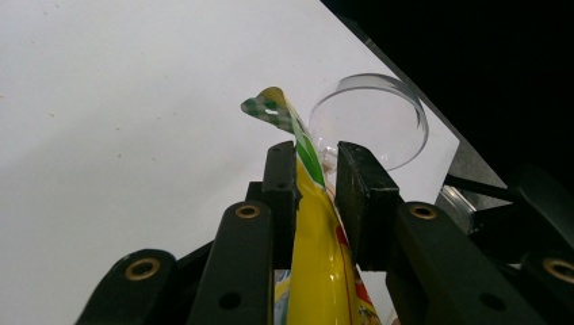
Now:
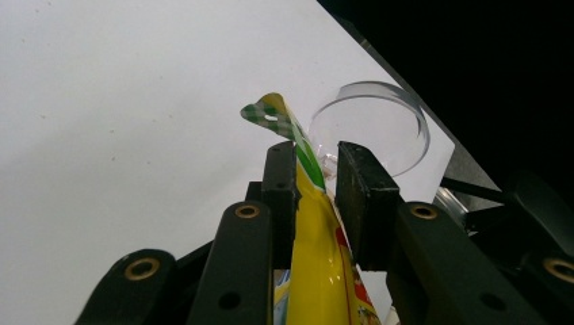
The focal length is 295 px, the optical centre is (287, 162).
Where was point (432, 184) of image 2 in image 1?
[436, 182]
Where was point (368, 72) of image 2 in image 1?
[369, 67]
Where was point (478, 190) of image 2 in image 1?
[486, 188]
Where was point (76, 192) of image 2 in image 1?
[83, 188]
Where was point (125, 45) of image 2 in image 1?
[130, 45]
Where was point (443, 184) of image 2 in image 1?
[449, 183]
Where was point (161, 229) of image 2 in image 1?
[166, 223]
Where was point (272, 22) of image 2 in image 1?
[274, 21]
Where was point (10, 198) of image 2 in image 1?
[20, 193]
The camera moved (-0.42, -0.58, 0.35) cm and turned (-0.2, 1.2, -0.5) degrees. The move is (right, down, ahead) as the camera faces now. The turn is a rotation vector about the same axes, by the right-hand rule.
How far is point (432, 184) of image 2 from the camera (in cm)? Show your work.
Match in image 1: (436, 182)
Lens distortion: small
Without the rotation = (436, 182) rotated by (0.2, -1.2, 0.5) degrees = (428, 182)
Shift in x = 428 - 432 = -4 px, too small to triangulate
Depth ≈ 42.6 cm
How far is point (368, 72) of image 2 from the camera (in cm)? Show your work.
Match in image 1: (369, 67)
Lens distortion: small
Without the rotation = (369, 67) rotated by (0.2, -1.2, 0.5) degrees = (363, 67)
Shift in x = 363 - 368 = -5 px, too small to triangulate
Depth ≈ 44.9 cm
